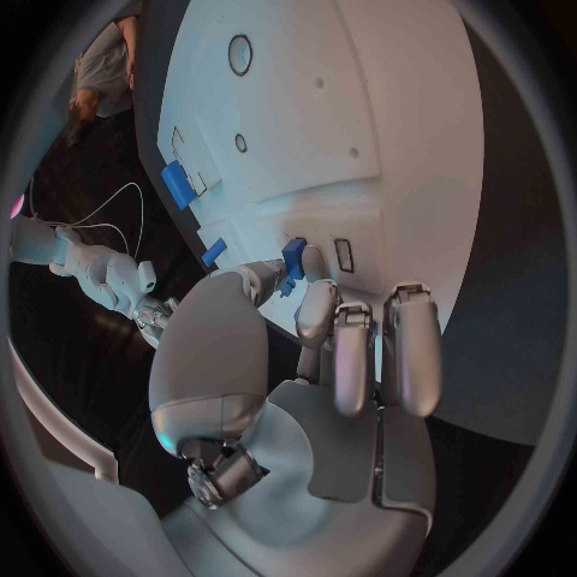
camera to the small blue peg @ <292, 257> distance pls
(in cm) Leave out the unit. 12.2
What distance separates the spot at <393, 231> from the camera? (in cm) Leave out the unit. 8.0
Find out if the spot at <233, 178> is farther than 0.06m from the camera Yes
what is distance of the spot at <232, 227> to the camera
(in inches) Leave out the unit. 7.9
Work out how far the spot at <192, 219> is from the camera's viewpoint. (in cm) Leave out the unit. 31.4
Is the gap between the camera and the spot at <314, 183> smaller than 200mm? Yes
